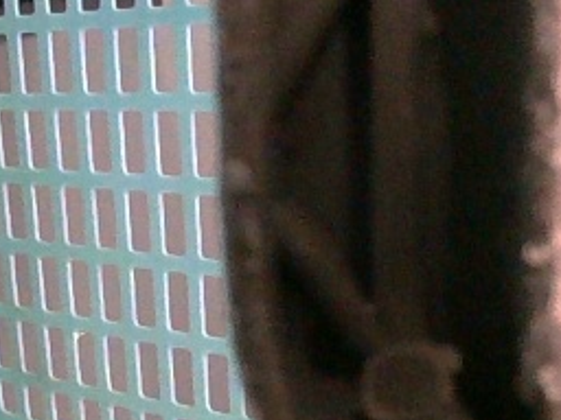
depth of the spot at pixel (x=60, y=119) = 311 millimetres
the spot at pixel (x=150, y=416) depth value = 311 millimetres
straight-line distance the spot at pixel (x=60, y=119) to the spot at pixel (x=178, y=250) = 65 millimetres
Distance (the spot at pixel (x=143, y=274), the spot at pixel (x=172, y=261)) = 20 millimetres
the spot at pixel (x=196, y=379) z distance from camera = 293 millimetres
range to the spot at pixel (x=172, y=261) = 288 millimetres
